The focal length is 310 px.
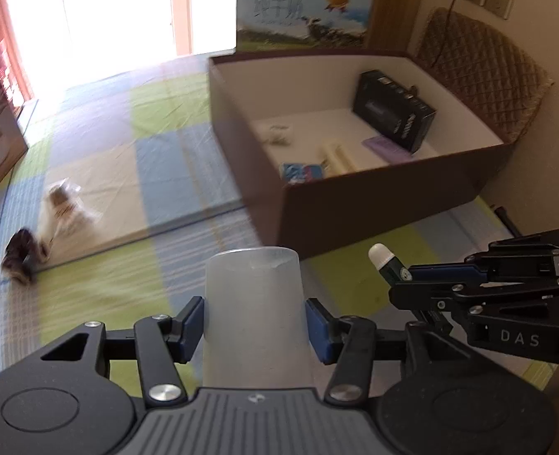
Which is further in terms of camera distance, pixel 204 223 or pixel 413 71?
pixel 413 71

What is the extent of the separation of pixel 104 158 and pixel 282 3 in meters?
0.435

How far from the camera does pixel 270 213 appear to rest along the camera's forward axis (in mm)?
258

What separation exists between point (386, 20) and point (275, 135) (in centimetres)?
70.2

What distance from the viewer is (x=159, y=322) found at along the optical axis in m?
0.096

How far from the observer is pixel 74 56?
44.58 inches

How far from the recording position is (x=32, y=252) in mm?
249

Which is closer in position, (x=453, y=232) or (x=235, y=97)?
(x=453, y=232)

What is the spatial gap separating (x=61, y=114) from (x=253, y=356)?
557mm

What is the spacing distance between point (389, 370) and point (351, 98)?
1.355 ft

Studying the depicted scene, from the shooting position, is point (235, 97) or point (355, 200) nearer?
point (355, 200)

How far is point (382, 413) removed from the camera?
5.3 centimetres

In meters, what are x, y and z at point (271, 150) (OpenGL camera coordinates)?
(-0.011, 0.103, -0.406)

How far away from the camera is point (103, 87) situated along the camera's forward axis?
0.490 m

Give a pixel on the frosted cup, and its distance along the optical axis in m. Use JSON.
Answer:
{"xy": [256, 297], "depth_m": 0.134}

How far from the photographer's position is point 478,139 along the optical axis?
0.366m

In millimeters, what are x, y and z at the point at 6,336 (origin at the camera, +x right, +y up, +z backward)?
(-281, -115, -212)

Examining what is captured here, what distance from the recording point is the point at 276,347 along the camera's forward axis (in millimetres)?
126
